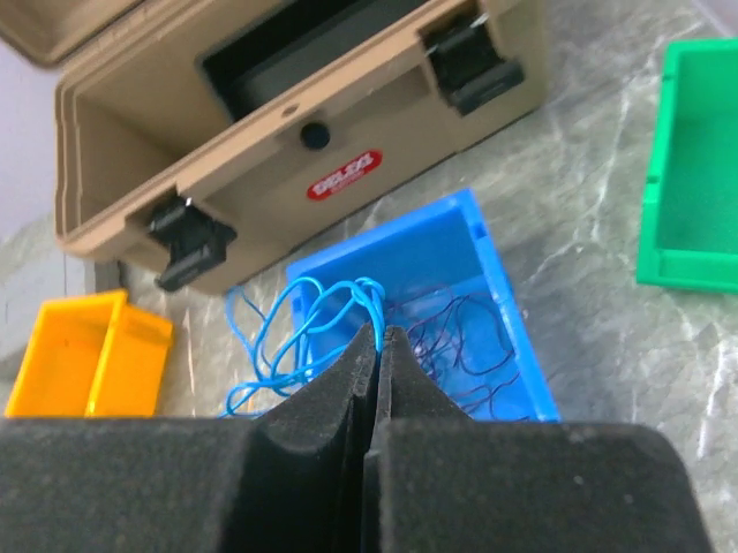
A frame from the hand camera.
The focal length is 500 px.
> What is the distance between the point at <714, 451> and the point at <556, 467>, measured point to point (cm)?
37.9 cm.
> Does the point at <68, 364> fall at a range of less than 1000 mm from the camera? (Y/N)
Y.
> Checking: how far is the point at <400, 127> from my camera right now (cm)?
43.3 cm.
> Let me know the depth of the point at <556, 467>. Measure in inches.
1.2 in.
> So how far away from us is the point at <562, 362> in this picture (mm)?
383 mm.
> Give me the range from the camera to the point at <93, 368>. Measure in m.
0.586 m.
